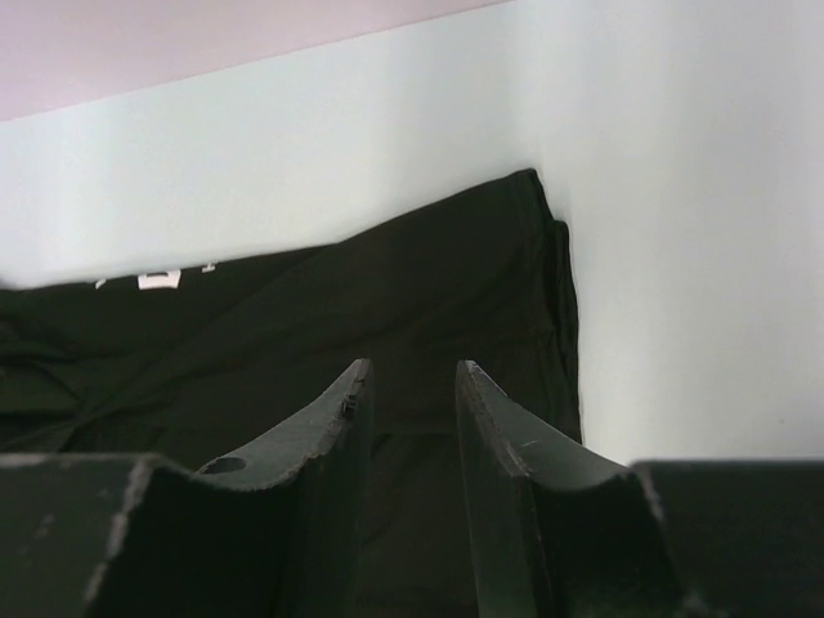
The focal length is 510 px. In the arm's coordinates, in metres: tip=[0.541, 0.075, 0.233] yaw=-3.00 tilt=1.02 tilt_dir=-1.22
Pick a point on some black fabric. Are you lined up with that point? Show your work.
Black fabric: at (182, 372)
Where the gripper would land if lowered vertically: (516, 365)
Gap right in the image ≈ -0.286 m
Gap up in the image ≈ -0.004 m
Image right, in the arm's axes = (cos(yaw), sin(yaw)) = (cos(-3.00), sin(-3.00)) = (-0.990, -0.141)
Image up, in the arm's axes = (-sin(yaw), cos(yaw)) = (0.141, -0.990)
Move = gap right × image right + gap up × image up = -0.286 × (-0.990, -0.141) + (-0.004) × (0.141, -0.990) = (0.283, 0.044) m
New position = tip + move = (0.541, 0.075) + (0.283, 0.044) = (0.824, 0.119) m
Length of the move = √(0.283² + 0.044²) = 0.286 m
Lined up (within 0.02 m)? 0.286 ≥ 0.02, so no
